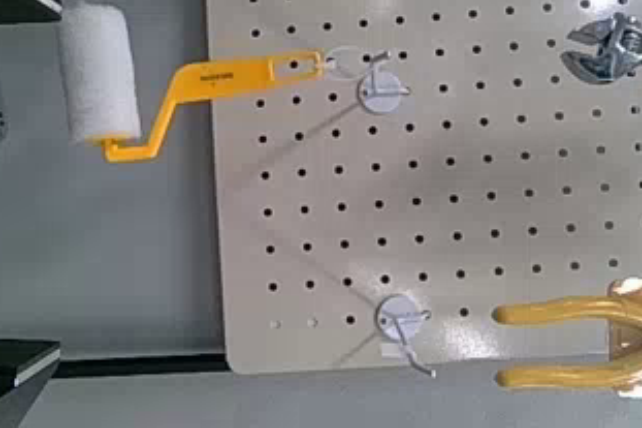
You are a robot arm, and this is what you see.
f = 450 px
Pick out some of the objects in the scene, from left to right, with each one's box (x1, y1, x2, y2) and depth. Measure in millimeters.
1. yellow paint roller: [60, 4, 324, 163], 252 mm
2. white wall hook: [357, 52, 411, 114], 350 mm
3. white wall hook: [376, 294, 438, 378], 338 mm

